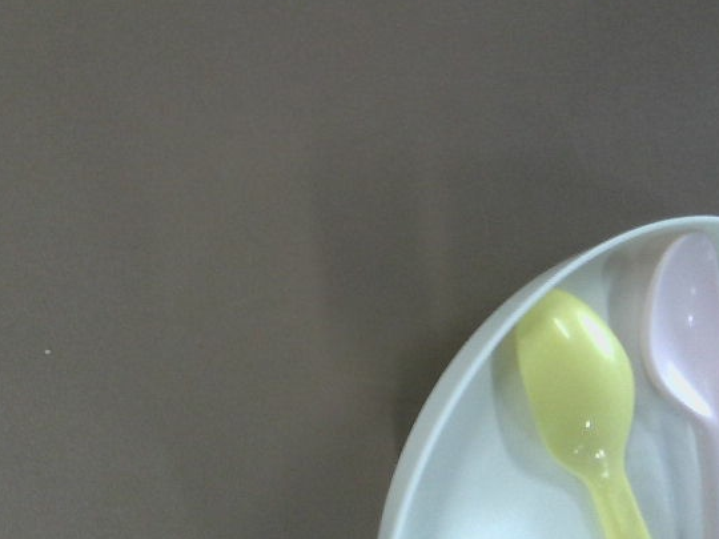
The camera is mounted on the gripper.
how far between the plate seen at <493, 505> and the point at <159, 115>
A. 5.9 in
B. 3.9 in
A
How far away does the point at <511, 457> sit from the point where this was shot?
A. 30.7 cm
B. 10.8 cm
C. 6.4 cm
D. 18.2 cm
D
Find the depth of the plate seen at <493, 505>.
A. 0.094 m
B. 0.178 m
B
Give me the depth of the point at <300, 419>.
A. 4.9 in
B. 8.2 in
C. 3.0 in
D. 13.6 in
B
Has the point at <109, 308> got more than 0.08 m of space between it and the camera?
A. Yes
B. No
A
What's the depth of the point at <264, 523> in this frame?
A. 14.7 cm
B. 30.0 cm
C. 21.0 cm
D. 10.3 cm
C
